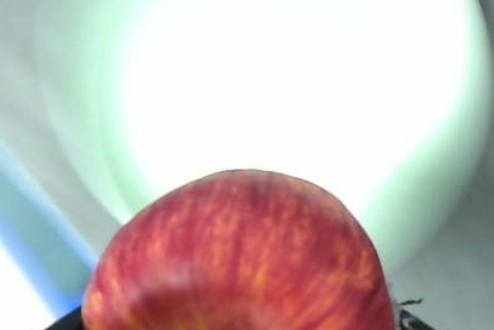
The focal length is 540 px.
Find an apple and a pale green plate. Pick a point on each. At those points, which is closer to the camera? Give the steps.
Apple: at (241, 329), depth ≈ 9.9 cm
Pale green plate: at (271, 84), depth ≈ 27.1 cm
Compare the depths: 9.9 < 27.1
Closer: apple
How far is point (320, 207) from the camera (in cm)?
10.5
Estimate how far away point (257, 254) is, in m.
0.097
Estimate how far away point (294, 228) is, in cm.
9.9
